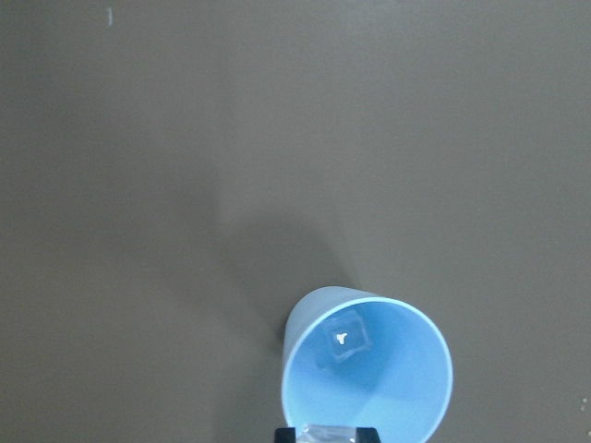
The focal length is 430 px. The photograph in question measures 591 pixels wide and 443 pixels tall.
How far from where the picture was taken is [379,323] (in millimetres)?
251

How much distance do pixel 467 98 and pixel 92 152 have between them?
0.229 m

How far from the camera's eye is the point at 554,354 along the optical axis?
0.948 feet

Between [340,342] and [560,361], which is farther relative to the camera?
[560,361]

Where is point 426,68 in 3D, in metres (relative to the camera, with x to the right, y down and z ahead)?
(0.081, -0.097, 0.268)

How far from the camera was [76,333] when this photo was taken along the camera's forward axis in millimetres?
246

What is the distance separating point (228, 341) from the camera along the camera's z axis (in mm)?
258

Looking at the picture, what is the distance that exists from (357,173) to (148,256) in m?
0.134

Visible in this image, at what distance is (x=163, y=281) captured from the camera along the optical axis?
0.825 feet

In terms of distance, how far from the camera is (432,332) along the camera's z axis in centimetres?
19.5

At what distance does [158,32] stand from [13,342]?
0.637 ft

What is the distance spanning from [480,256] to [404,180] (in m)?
0.071

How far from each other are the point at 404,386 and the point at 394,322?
0.033 metres

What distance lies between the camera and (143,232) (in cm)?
24.9

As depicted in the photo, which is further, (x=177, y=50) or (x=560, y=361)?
(x=560, y=361)

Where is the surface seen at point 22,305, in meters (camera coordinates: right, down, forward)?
(-0.154, 0.046, 0.241)

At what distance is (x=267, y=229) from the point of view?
0.848ft

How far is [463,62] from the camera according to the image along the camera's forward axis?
0.890ft

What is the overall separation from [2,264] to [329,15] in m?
0.237

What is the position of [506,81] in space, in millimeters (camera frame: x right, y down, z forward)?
(136, -92, 276)

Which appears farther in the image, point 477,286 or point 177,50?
point 477,286
